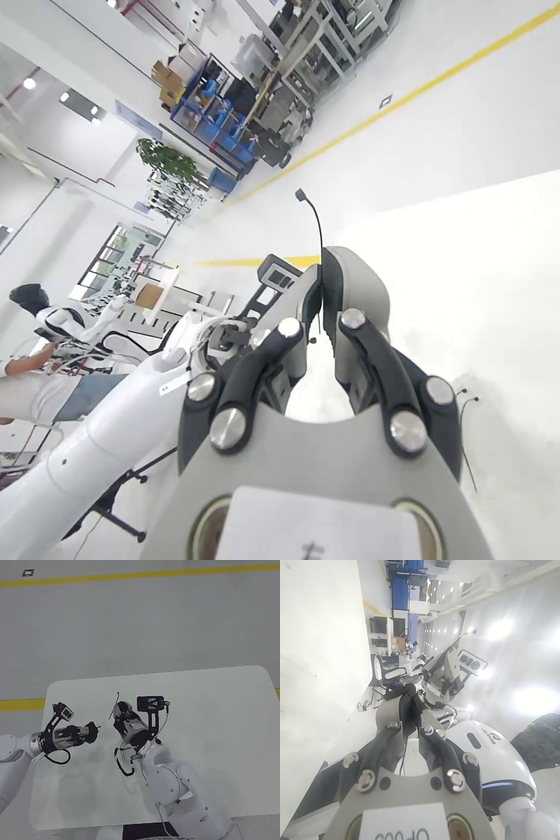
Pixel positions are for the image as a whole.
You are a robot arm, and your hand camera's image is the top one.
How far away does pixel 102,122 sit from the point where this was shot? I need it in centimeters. ~577.4 centimeters
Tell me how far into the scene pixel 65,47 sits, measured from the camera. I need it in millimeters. ~3900 millimeters
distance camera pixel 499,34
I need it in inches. ~48.2 inches
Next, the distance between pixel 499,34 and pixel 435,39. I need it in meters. ~0.719 meters
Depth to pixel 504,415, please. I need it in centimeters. ~23.0 centimeters
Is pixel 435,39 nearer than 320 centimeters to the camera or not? yep
